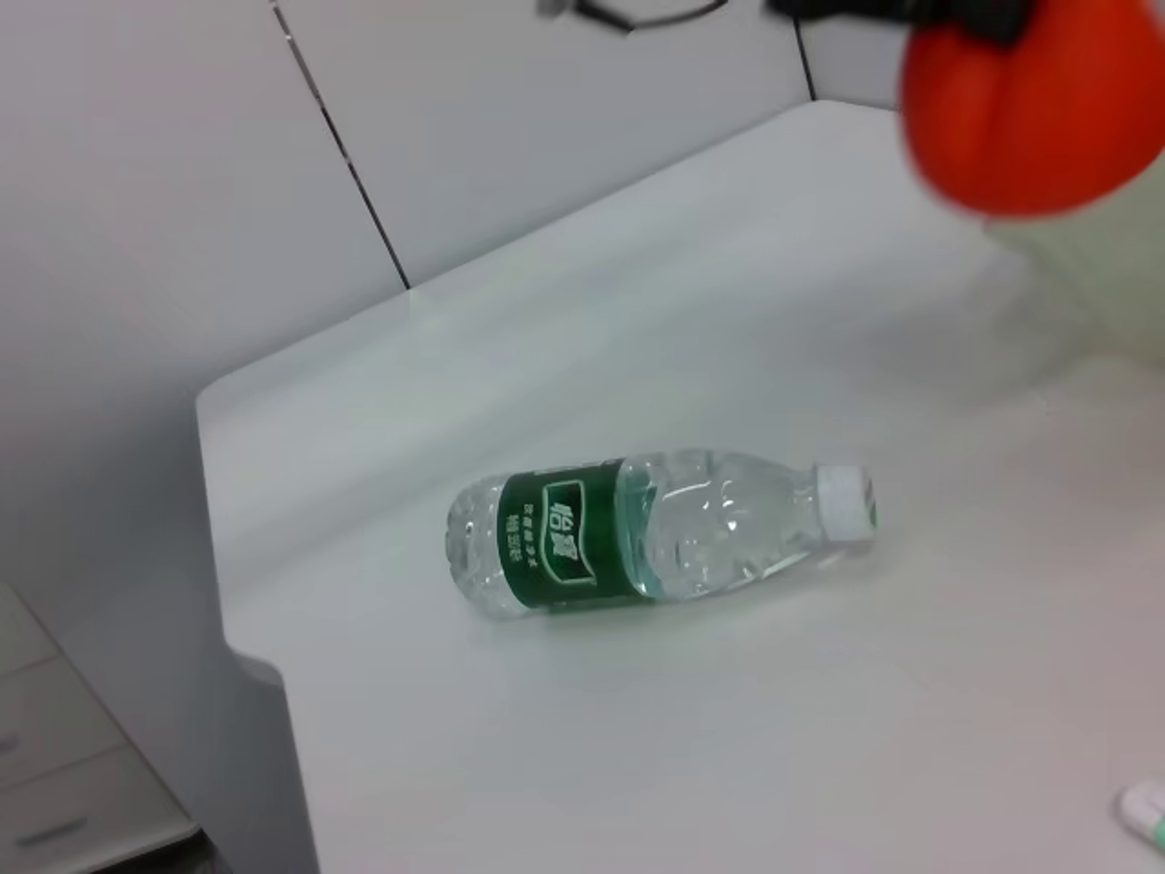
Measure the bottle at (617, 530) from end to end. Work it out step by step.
Physical span ≈ 18.0 cm
Opposite edges: (446, 547), (873, 507)
Span in the image = √((873 − 446)² + (547 − 507)²) = 429 px
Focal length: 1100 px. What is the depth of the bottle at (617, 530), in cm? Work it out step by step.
Distance = focal length × physical span ÷ span in the image = 1100 × 18.0 ÷ 429 = 46.2 cm
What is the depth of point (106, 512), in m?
0.906
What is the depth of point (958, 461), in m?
0.480
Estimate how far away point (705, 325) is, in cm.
68.1
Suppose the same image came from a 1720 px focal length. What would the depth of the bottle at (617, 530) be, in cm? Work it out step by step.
Distance = focal length × physical span ÷ span in the image = 1720 × 18.0 ÷ 429 = 72.2 cm
